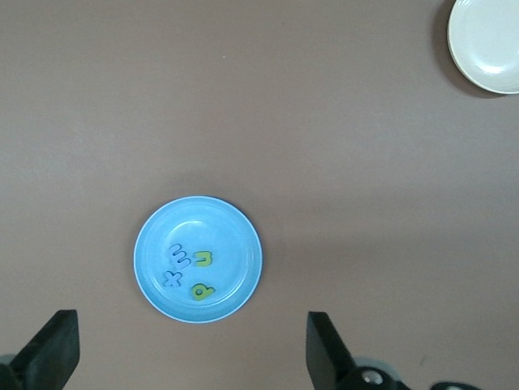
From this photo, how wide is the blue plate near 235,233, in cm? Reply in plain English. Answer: The span of the blue plate near 235,233 from edge to edge is 20.2 centimeters.
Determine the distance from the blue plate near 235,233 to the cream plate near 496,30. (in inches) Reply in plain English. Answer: The distance separating the blue plate near 235,233 and the cream plate near 496,30 is roughly 21.4 inches.
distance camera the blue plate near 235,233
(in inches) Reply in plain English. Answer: The blue plate near 235,233 sits 24.5 inches from the camera.
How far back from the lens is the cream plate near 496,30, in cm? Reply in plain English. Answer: The cream plate near 496,30 has a depth from the camera of 63.2 centimeters.
